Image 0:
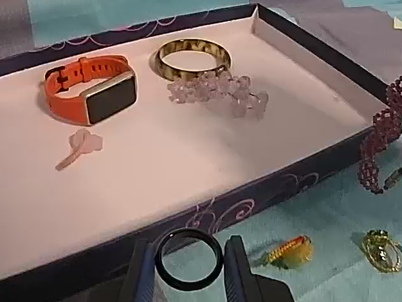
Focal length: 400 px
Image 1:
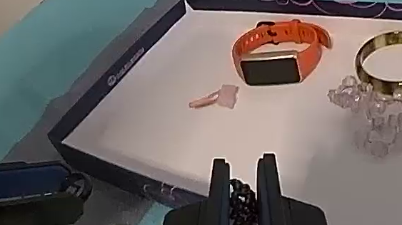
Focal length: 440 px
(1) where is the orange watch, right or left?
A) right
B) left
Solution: A)
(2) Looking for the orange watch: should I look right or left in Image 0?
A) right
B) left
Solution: B)
